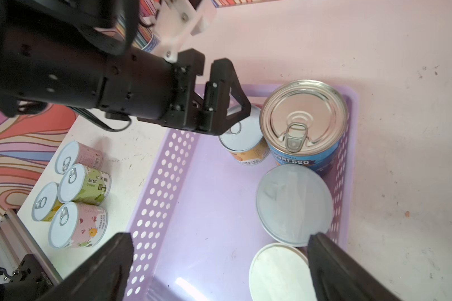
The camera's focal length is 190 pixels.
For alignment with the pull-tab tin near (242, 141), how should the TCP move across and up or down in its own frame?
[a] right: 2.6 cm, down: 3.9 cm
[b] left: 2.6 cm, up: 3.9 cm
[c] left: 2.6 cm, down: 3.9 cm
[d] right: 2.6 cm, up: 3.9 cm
a
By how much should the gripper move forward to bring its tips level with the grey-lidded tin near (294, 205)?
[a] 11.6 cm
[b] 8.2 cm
b
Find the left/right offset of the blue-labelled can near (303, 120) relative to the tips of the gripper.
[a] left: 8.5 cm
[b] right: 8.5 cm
b
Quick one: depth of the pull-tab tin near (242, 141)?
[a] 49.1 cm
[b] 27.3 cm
b
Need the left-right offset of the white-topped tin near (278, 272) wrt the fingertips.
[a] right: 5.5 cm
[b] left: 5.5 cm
a
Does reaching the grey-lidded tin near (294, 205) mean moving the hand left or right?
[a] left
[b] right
b
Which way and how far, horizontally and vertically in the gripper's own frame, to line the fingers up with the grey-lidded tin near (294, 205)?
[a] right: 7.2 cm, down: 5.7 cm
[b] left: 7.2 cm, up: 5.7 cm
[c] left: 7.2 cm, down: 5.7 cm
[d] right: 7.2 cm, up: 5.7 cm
a
